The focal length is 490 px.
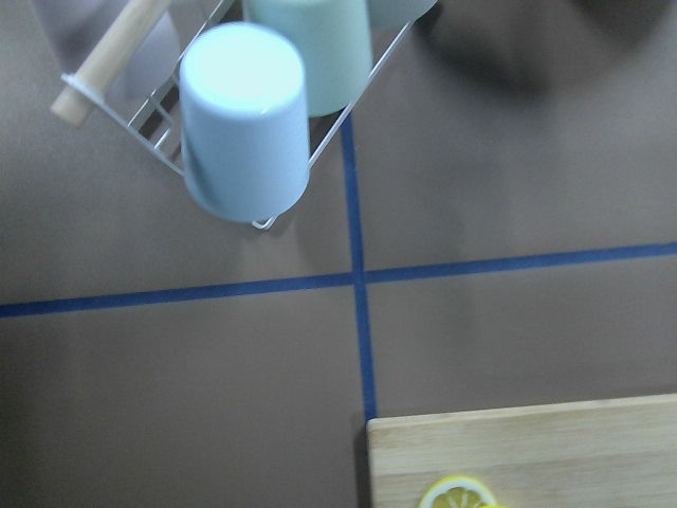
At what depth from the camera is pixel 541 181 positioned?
0.382m

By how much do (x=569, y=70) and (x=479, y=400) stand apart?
0.267m

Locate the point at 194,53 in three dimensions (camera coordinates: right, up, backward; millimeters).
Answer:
(-66, 93, -225)

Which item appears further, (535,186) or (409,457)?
(535,186)

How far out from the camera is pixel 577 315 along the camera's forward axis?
1.227ft

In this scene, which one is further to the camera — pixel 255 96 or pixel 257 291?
pixel 257 291

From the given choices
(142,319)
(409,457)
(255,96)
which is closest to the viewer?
(255,96)

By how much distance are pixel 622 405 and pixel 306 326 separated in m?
0.237

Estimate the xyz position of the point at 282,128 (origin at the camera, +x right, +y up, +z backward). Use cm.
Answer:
(-2.7, 6.2, -23.7)

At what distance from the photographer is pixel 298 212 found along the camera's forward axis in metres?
0.382

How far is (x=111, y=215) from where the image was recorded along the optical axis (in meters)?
0.383

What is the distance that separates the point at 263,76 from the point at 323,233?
0.554 feet

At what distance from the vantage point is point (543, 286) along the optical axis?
0.376 metres

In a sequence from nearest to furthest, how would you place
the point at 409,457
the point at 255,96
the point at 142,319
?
the point at 255,96
the point at 409,457
the point at 142,319

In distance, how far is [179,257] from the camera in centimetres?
38.0

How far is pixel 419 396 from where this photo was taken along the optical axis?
0.371 metres

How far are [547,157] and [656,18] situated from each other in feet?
0.474

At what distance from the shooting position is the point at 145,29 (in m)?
0.220

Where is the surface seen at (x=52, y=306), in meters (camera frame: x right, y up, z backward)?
(-0.221, -0.038, -0.379)

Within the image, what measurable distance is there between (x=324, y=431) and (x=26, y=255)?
0.267m

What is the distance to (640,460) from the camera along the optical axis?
1.151 ft

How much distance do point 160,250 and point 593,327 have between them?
1.106 feet
